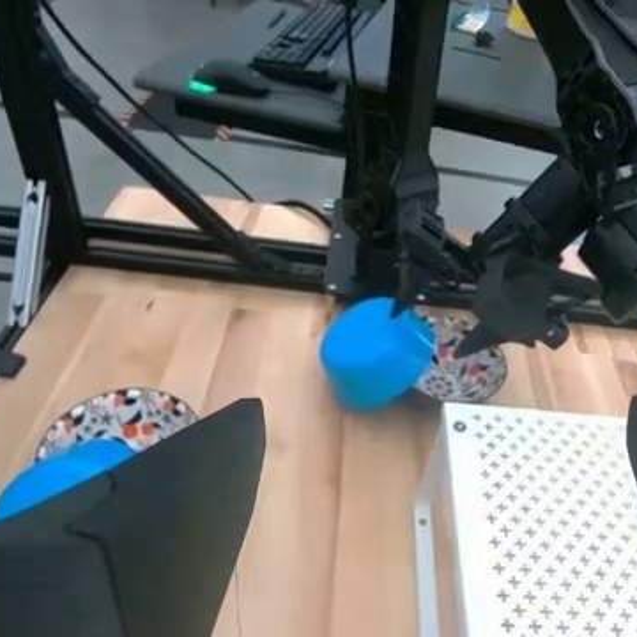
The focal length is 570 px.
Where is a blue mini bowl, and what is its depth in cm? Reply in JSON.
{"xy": [376, 351], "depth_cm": 53.1}
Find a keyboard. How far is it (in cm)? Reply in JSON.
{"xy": [292, 59], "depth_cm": 101.3}
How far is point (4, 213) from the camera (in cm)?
68.3
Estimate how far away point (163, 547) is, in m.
0.069
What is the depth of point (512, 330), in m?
0.460
